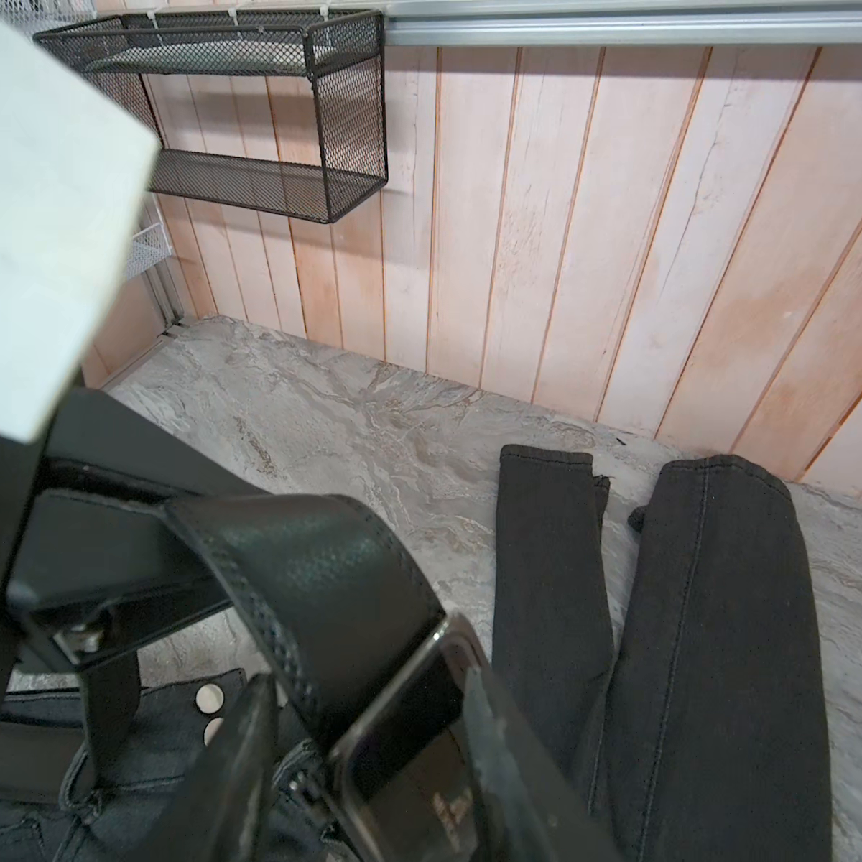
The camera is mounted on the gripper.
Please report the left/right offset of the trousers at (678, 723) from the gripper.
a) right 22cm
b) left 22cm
a
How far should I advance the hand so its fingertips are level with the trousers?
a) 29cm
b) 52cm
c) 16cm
c
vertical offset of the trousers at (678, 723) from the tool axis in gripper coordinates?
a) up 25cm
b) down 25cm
b
